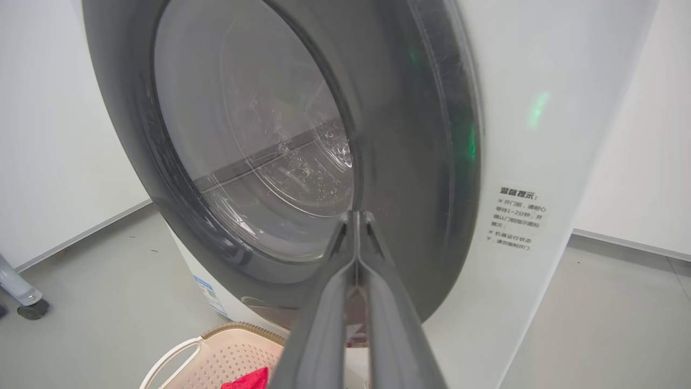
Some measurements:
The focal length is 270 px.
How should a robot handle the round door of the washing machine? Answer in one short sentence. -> It should grip the door by its edge and swing it gently on its hinge without forcing it.
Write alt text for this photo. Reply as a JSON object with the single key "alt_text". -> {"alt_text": "A gripper in front of the round door of a white washing machine, with a light-coloured basket holding something red on the floor below."}
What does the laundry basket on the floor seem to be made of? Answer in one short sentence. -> It seems to be made of plastic.
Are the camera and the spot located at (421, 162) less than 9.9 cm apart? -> no
